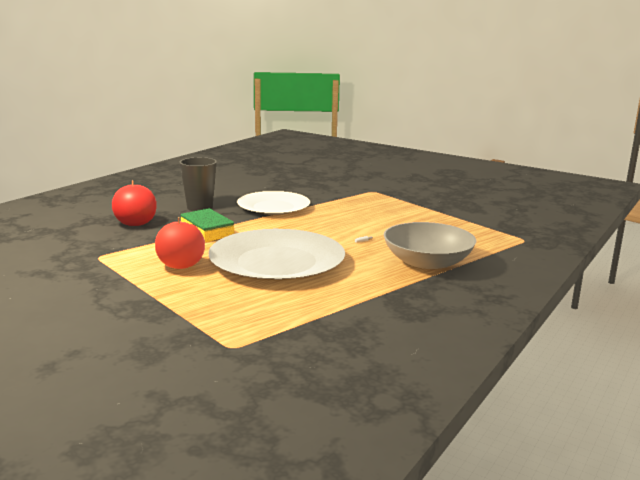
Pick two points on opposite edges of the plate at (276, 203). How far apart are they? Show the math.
Physical size: about 14.4 cm
Edges: (238, 203), (309, 203)
Apparent size = 309 - 238 = 71 px
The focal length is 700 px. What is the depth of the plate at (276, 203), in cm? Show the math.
Depth = focal length * physical size / apparent size = 700 * 14.4 / 71 = 142.0 cm
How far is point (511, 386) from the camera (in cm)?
236.7
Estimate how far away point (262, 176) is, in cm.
166.0
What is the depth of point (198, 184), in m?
1.372
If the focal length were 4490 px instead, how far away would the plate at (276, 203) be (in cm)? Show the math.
Depth = focal length * physical size / apparent size = 4490 * 14.4 / 71 = 910.6 cm
